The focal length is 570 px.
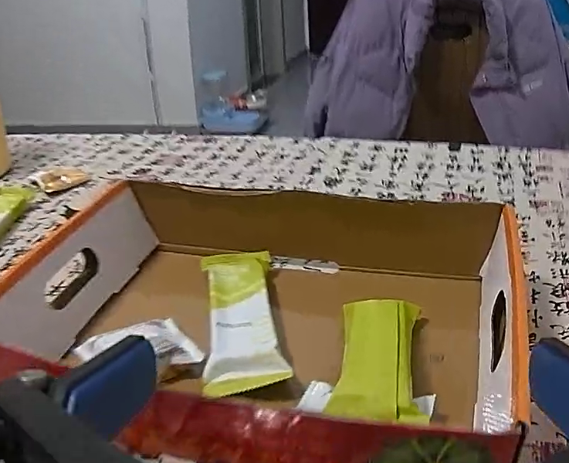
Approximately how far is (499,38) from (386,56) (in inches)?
9.83

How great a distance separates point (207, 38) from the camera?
9.871 feet

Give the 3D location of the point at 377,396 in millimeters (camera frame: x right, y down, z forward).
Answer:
(49, 90, 299)

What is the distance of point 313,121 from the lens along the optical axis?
135.0 cm

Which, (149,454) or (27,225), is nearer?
(149,454)

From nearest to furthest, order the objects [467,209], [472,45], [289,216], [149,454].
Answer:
[149,454]
[467,209]
[289,216]
[472,45]

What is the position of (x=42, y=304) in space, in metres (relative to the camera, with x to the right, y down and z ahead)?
(-0.174, 0.053, 0.384)

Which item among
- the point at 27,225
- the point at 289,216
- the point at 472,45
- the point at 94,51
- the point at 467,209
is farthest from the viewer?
the point at 94,51

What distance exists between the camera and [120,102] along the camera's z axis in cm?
305.3

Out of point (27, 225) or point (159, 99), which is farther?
point (159, 99)

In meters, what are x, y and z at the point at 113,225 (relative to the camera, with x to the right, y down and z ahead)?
(-0.145, -0.004, 0.471)

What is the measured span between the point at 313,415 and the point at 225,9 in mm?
3301

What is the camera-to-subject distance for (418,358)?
37.2 cm

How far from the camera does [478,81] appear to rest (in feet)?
3.77

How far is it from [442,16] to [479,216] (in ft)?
2.95

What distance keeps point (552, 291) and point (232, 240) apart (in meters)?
0.27

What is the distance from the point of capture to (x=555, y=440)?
29.0 centimetres

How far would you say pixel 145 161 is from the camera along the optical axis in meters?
0.73

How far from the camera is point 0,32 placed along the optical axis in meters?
3.04

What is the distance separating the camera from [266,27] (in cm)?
392.6

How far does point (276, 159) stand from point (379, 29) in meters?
0.64

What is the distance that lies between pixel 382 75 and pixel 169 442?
1.05m
